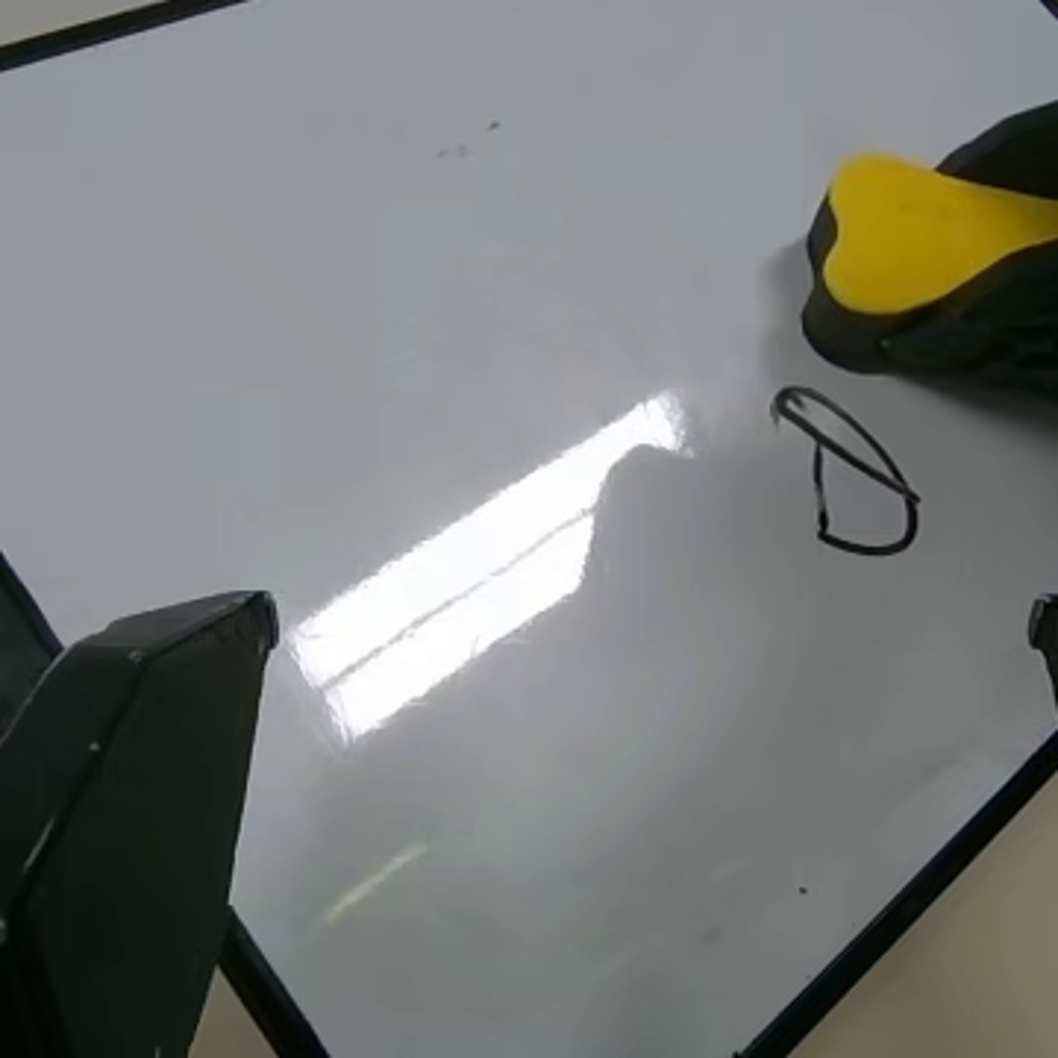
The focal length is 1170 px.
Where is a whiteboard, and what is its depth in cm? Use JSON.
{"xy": [371, 292], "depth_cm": 19.7}
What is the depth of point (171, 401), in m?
0.18
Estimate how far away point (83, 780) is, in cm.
6.6
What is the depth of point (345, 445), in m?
0.18
